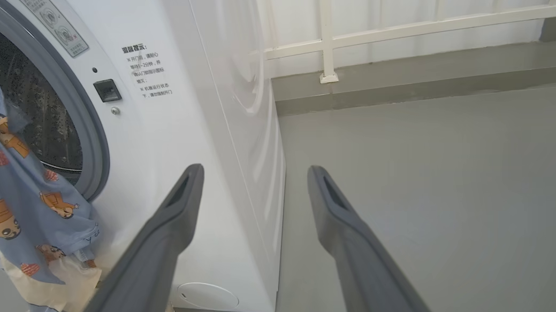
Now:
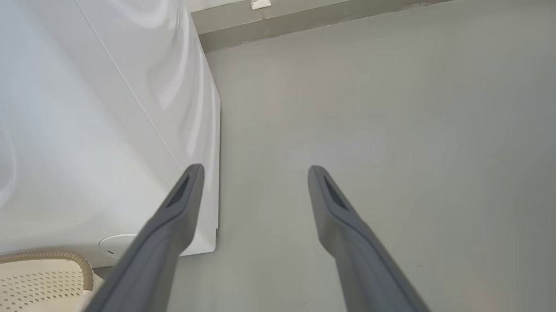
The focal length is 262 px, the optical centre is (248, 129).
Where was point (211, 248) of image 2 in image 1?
[272, 310]
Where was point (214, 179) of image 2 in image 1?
[277, 241]
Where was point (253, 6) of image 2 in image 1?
[321, 80]
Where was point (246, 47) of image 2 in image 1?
[312, 115]
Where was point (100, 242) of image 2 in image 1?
[181, 283]
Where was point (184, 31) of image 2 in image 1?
[269, 109]
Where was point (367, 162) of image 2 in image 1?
[432, 250]
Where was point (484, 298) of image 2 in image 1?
out of view
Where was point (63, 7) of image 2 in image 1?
[219, 118]
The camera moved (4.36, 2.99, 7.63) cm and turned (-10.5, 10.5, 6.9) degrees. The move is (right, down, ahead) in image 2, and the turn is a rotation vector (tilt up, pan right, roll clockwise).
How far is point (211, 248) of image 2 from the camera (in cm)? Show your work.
In image 1: (272, 310)
Lens distortion: small
Without the rotation = (272, 310) rotated by (10.5, -10.5, -6.9) degrees = (241, 245)
Disparity in x = 241 − 211 = 30 px
Pixels from centre = 241 − 248 = -7 px
Depth = (focal length × move right − pixels from centre × move ahead) / disparity = (262 × 4.36 − (-7) × 7.63) / 30 = (1142.32 − (-53.41)) / 30 = 1195.73 / 30 = 39.9 cm
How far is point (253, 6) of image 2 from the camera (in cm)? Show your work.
In image 1: (321, 80)
Lens distortion: small
Without the rotation = (321, 80) rotated by (10.5, -10.5, -6.9) degrees = (264, 25)
Disparity in y = 25 − 6 = 19 px
Pixels from centre = 25 − 129 = -104 px
Depth = (focal length × move down − pixels from centre × move ahead) / disparity = (262 × 2.99 − (-104) × 7.63) / 19 = (783.38 − (-793.52)) / 19 = 1576.9 / 19 = 83.0 cm
